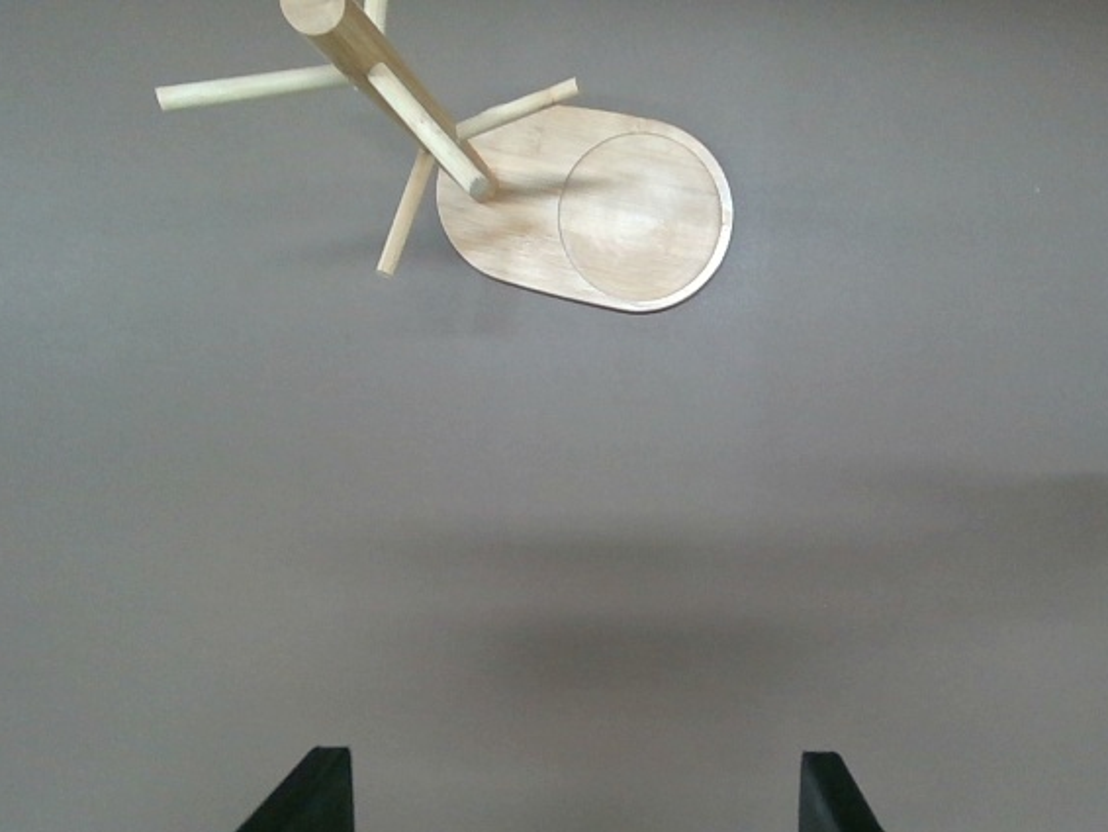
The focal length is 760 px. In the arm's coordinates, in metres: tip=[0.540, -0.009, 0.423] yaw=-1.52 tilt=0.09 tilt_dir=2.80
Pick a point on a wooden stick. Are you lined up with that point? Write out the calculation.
Wooden stick: pixel (322, 77)
Spot straight below the gripper: (632, 461)
Offset right in the picture ≈ -0.127 m
Offset up in the picture ≈ 0.209 m
Picture right, in the arm's axes = (cos(yaw), sin(yaw)) = (cos(-1.52), sin(-1.52)) = (0.051, -0.999)
Picture up, in the arm's axes = (-sin(yaw), cos(yaw)) = (0.999, 0.051)
Move = offset right · picture right + offset up · picture up = -0.127 · (0.051, -0.999) + 0.209 · (0.999, 0.051) = (0.202, 0.138) m
Target = tip + move = (0.540, -0.009) + (0.202, 0.138) = (0.742, 0.129) m
Distance to move = √(0.202² + 0.138²) = 0.245 m
Lined up (within 0.02 m)? 0.245 ≥ 0.02, so no
